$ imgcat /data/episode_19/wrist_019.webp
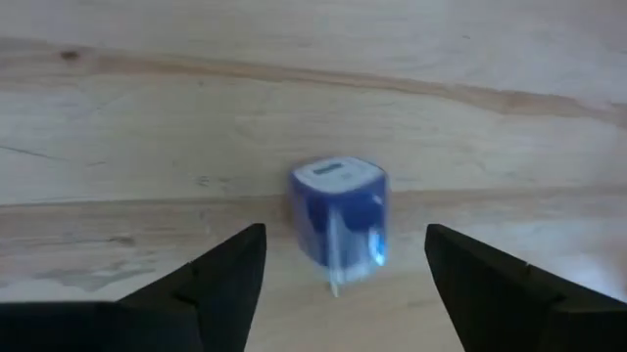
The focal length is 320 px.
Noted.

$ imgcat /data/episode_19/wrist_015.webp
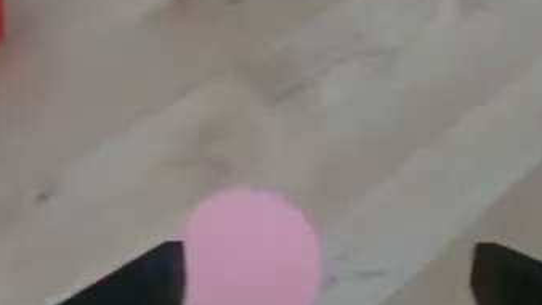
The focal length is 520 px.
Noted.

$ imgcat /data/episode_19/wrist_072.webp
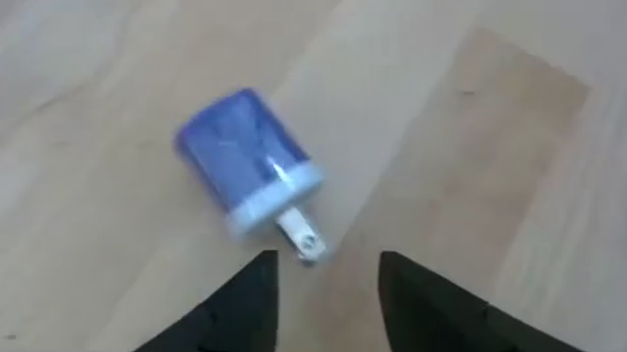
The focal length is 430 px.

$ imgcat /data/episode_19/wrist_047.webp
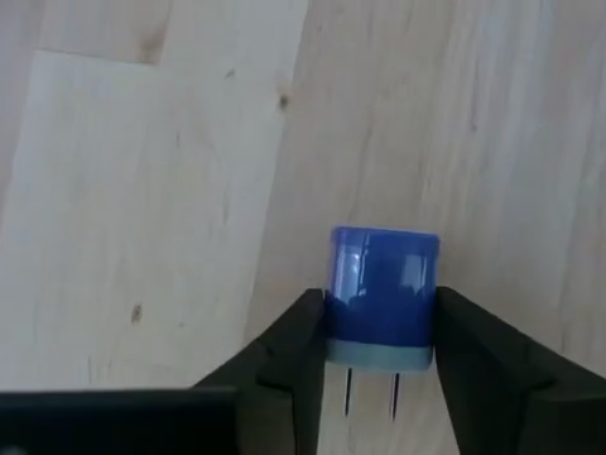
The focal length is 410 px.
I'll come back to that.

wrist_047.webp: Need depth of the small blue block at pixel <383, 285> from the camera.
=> 9.5 cm.
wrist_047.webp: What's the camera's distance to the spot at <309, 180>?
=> Looks like 12.9 cm.
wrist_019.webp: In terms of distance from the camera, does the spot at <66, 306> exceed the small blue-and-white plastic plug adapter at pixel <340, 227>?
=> No.
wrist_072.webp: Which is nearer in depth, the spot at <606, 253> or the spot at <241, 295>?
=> The spot at <241, 295>.
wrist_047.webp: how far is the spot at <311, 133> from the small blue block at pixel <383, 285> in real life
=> 5.8 cm or so.
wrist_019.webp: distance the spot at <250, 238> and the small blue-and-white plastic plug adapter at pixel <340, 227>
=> Just about 2.8 cm.
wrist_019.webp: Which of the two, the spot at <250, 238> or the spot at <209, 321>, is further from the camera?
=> The farther one is the spot at <250, 238>.
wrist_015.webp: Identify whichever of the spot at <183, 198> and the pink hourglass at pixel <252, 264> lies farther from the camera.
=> The spot at <183, 198>, I'd say.
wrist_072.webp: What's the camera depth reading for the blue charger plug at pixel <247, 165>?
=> Somewhere near 11.0 cm.
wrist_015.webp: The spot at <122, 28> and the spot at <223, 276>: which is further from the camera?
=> The more distant is the spot at <122, 28>.
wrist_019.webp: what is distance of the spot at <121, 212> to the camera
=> Looks like 10.9 cm.
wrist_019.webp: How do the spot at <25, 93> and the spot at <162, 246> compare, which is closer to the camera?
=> The nearer one is the spot at <25, 93>.
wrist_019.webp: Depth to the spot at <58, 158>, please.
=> The depth is 9.7 cm.
